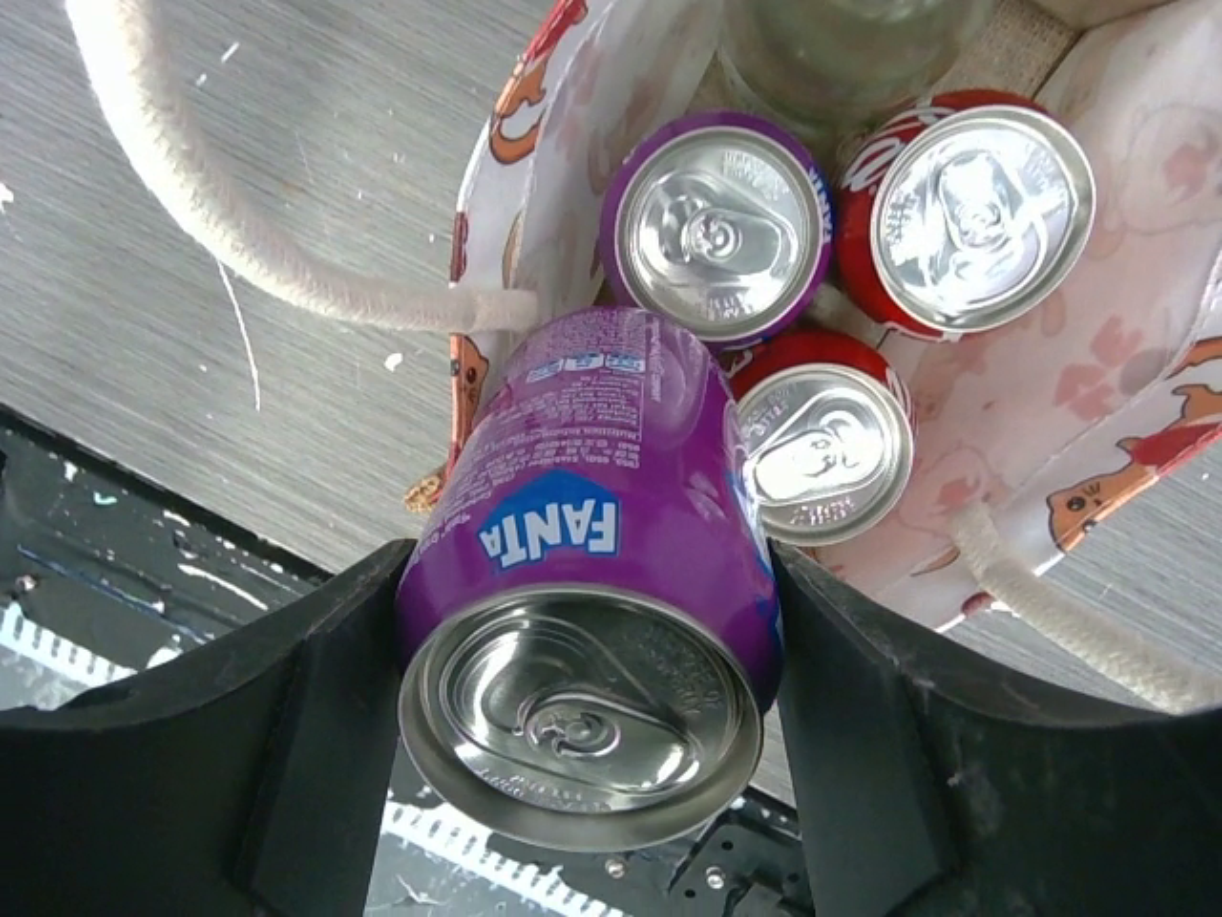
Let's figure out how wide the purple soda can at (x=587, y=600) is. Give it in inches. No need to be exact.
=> 2 inches
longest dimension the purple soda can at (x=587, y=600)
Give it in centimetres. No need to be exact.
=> 11 centimetres
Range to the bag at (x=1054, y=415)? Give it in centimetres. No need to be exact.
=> 22 centimetres
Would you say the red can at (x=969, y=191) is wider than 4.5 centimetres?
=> yep
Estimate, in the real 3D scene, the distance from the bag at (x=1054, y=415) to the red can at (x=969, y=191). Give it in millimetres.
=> 76 millimetres
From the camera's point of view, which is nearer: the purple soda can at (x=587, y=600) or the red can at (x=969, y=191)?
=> the purple soda can
